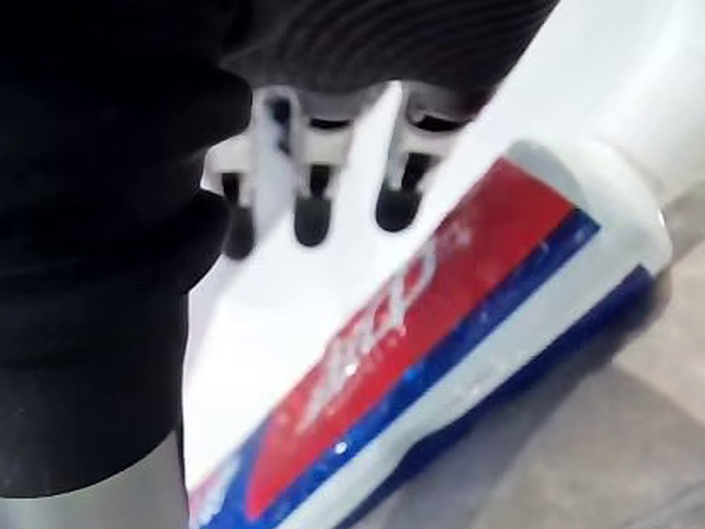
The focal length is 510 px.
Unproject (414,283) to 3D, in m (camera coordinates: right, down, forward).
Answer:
(0.017, 0.006, 0.149)

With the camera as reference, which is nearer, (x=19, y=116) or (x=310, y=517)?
(x=19, y=116)

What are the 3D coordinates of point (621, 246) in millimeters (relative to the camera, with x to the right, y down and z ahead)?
(57, -3, 122)

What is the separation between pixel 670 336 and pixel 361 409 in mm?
74

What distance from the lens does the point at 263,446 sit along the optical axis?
16.4cm

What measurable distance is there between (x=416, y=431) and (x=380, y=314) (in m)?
0.035

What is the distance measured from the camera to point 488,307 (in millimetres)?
129

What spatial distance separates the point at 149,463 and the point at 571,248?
100 millimetres

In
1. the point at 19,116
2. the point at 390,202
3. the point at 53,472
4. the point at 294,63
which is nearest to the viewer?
the point at 19,116

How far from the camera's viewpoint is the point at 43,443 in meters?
0.061

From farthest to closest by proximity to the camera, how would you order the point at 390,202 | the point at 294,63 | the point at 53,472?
the point at 390,202 → the point at 294,63 → the point at 53,472

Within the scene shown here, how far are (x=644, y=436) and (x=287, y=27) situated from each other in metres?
0.112

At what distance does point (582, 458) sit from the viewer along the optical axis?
122 mm

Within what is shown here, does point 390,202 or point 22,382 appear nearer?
point 22,382

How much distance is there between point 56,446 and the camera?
0.204 feet

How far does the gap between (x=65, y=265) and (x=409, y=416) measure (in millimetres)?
99

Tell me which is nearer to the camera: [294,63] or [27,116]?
[27,116]

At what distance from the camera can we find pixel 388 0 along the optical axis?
0.230 ft

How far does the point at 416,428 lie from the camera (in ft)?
0.433

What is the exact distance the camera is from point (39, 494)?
0.065 meters

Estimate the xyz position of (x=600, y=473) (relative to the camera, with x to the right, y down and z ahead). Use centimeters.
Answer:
(5.5, 4.8, 12.2)

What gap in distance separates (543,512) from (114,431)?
3.74 inches

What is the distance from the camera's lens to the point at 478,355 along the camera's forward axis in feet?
0.426
